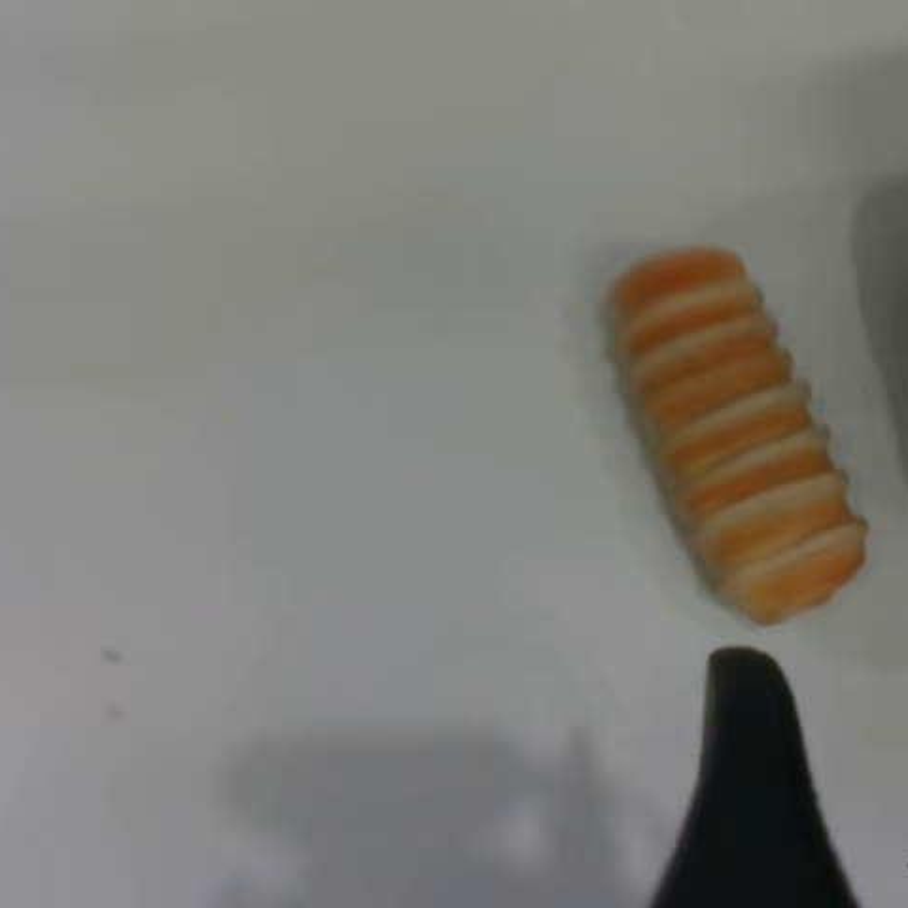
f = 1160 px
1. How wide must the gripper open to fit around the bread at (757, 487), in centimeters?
About 5.9 cm.
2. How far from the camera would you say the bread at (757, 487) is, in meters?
About 0.422 m.
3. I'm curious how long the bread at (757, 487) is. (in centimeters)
About 14.6 cm.
